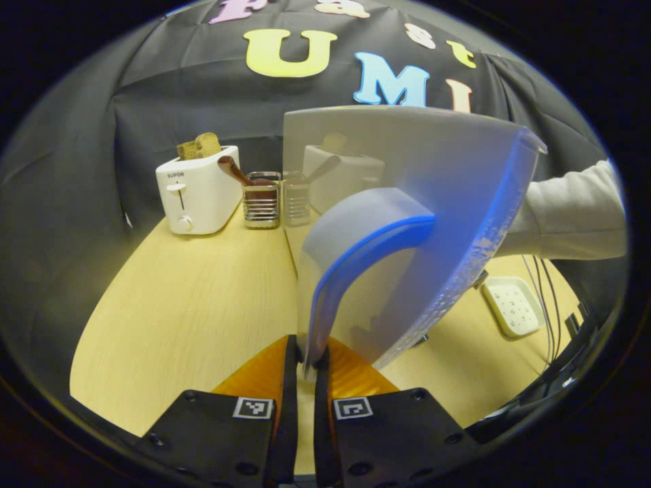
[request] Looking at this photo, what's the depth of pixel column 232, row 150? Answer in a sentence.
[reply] From where the picture was taken, pixel column 232, row 150 is about 41.9 cm away.
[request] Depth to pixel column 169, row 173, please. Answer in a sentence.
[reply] Pixel column 169, row 173 lies at roughly 28.3 cm from the camera.
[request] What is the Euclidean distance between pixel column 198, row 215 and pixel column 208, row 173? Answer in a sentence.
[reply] In the real scene, pixel column 198, row 215 and pixel column 208, row 173 are separated by 9.4 cm, point to point.
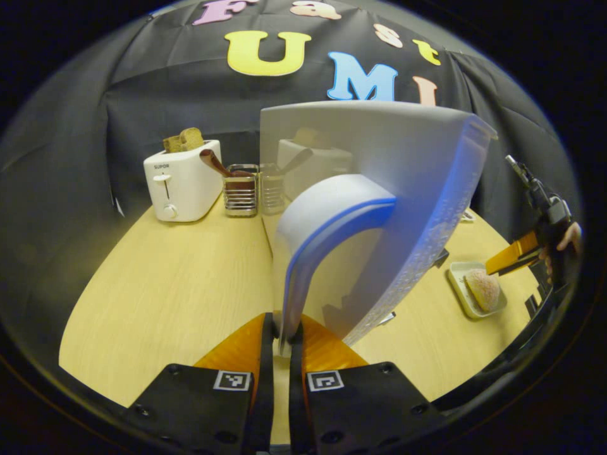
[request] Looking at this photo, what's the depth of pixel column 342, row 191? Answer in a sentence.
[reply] From where the picture was taken, pixel column 342, row 191 is about 6.8 cm away.
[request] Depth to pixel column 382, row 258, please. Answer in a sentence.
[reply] Pixel column 382, row 258 lies at roughly 7.8 cm from the camera.
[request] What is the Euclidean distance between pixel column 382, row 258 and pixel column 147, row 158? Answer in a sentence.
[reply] In the real scene, pixel column 382, row 258 and pixel column 147, row 158 are separated by 44.7 cm, point to point.
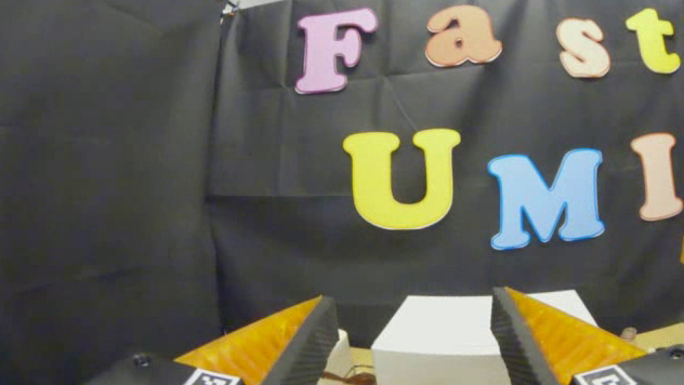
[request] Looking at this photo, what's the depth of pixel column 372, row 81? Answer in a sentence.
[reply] From where the picture was taken, pixel column 372, row 81 is about 101.8 cm away.
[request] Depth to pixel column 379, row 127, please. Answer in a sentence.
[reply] Pixel column 379, row 127 lies at roughly 100.1 cm from the camera.
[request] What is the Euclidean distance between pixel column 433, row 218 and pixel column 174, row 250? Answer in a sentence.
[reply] In the real scene, pixel column 433, row 218 and pixel column 174, row 250 are separated by 77.5 cm, point to point.
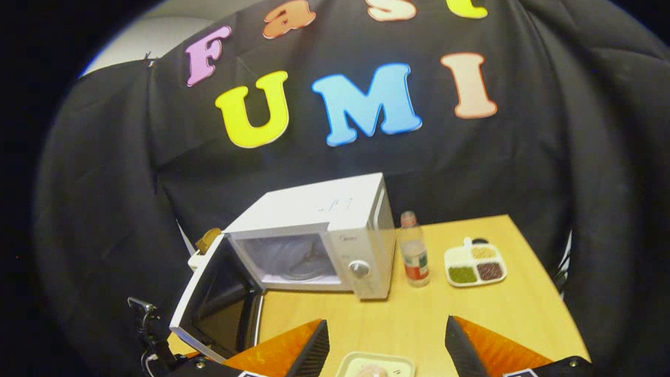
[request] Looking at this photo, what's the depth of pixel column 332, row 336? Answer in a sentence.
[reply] From where the picture was taken, pixel column 332, row 336 is about 45.0 cm away.
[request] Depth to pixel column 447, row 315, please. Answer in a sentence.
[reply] Pixel column 447, row 315 lies at roughly 41.5 cm from the camera.
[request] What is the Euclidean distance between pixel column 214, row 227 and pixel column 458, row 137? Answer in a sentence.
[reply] In the real scene, pixel column 214, row 227 and pixel column 458, row 137 are separated by 113.4 cm, point to point.
